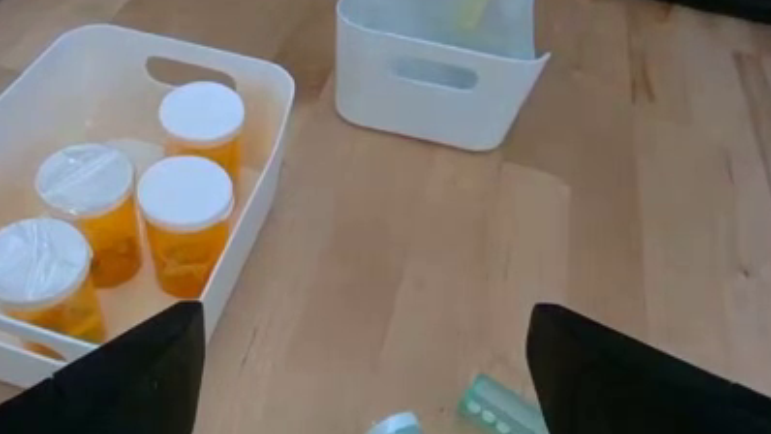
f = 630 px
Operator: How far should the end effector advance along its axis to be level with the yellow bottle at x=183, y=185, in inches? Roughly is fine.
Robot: 8
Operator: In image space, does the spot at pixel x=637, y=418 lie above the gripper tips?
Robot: No.
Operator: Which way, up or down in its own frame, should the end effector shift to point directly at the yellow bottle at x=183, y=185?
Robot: down
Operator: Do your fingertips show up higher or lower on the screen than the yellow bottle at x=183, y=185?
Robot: Lower.
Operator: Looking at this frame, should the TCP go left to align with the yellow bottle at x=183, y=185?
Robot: Yes.
